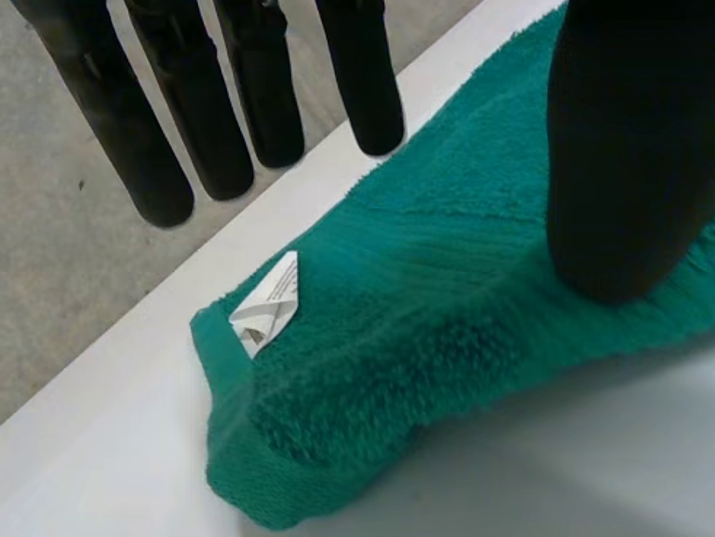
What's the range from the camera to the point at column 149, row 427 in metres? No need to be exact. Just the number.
0.28
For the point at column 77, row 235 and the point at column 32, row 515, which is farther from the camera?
point at column 77, row 235
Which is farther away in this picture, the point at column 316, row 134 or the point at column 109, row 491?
point at column 316, row 134
